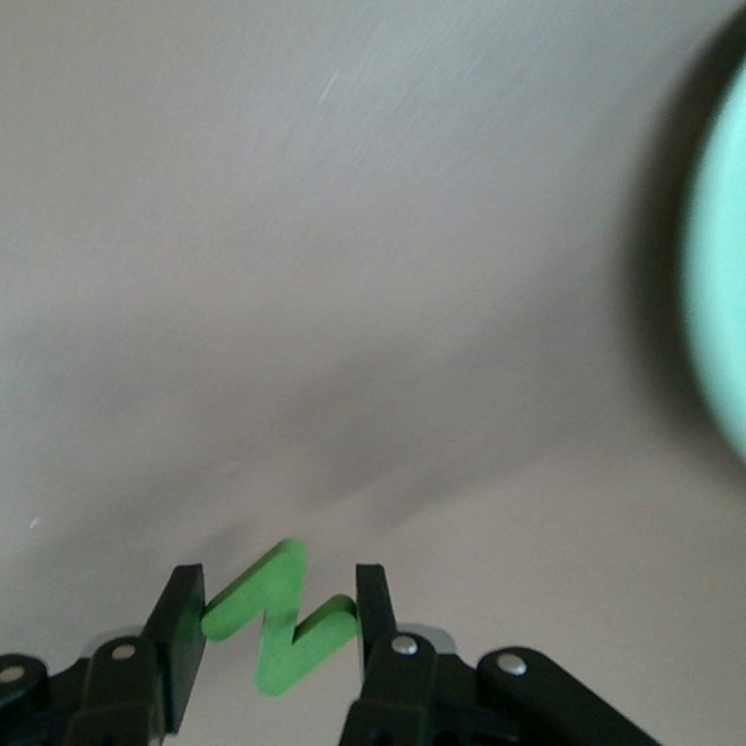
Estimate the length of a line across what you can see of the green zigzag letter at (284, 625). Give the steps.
Real size ≈ 3.0 cm
Edge pixels: (241, 575), (318, 664)
Apparent size = sqrt((318 - 241)^2 + (664 - 575)^2) = 118 px
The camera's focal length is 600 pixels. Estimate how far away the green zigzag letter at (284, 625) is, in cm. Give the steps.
Distance = focal length * real size / apparent size = 600 * 3.0 / 118 = 15.3 cm
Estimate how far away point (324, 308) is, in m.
0.193
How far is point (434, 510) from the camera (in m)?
0.209
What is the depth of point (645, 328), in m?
0.198
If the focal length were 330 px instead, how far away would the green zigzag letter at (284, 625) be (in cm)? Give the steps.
Distance = focal length * real size / apparent size = 330 * 3.0 / 118 = 8.4 cm
